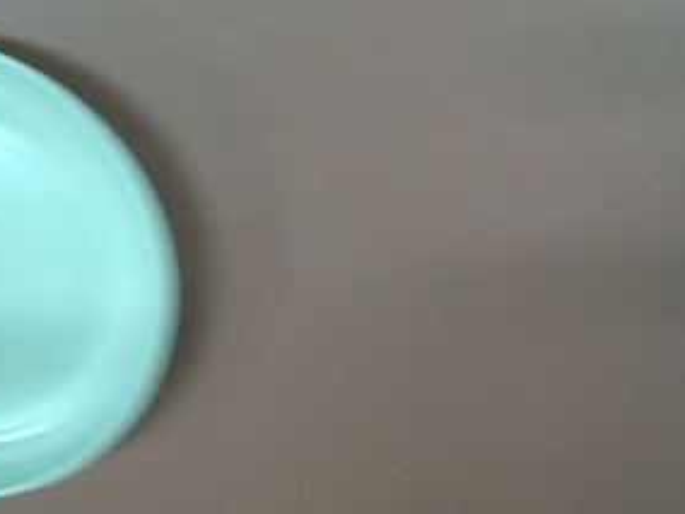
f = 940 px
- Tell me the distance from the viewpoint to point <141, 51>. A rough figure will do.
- About 38 centimeters.
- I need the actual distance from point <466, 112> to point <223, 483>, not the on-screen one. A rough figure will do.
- Close to 20 centimeters.
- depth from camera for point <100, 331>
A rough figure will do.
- That's 41 centimeters.
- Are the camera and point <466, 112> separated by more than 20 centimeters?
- yes
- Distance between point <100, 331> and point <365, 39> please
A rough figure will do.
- 17 centimeters or so.
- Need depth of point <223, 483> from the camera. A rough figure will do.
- Its depth is about 44 centimeters.
